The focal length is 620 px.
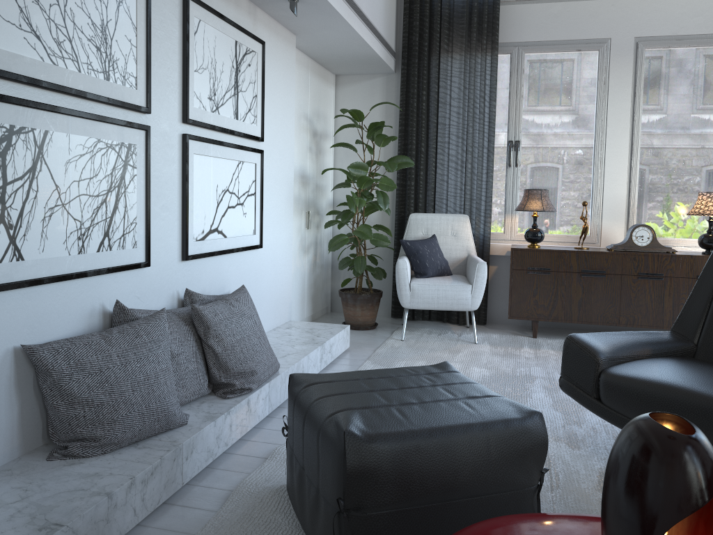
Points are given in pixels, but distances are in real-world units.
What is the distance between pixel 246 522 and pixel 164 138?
1.44 meters

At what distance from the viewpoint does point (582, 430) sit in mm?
2466

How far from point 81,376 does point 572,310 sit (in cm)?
318

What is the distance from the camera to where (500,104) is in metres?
4.59

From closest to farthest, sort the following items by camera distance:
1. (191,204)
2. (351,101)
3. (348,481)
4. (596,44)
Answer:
(348,481), (191,204), (596,44), (351,101)

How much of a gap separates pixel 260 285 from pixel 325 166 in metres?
1.63

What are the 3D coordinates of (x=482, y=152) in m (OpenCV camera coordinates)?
(0.92, -0.66, 4.52)

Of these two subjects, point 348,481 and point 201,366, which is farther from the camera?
point 201,366

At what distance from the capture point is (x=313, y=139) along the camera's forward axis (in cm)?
444

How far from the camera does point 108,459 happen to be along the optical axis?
1748 mm

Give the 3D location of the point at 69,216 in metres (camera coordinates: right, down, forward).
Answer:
(-0.88, -0.08, 1.89)

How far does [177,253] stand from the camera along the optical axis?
2524mm

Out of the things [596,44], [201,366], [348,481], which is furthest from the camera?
[596,44]

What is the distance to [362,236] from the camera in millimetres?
3977

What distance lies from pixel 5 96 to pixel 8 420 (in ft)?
2.90

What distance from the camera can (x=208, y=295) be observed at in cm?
264

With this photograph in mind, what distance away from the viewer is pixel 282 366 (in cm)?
277

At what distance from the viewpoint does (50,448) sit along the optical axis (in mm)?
1816

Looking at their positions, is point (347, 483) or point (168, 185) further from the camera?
point (168, 185)

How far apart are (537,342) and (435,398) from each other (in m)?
2.58

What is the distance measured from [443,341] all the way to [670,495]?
3243 millimetres

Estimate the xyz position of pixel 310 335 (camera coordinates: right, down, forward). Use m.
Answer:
(-0.26, 0.51, 3.41)

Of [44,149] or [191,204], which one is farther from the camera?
[191,204]
